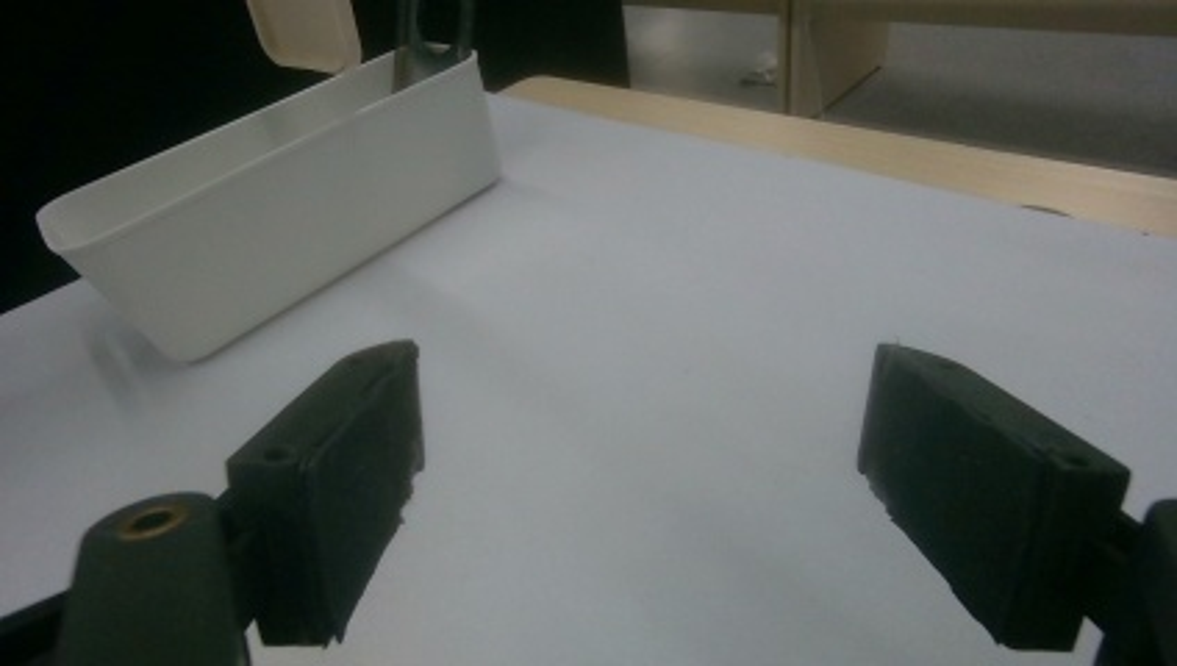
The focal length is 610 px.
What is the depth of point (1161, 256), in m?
0.287
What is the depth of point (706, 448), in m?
0.257
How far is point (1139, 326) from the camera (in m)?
0.260
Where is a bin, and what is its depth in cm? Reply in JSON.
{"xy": [278, 195], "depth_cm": 35.7}
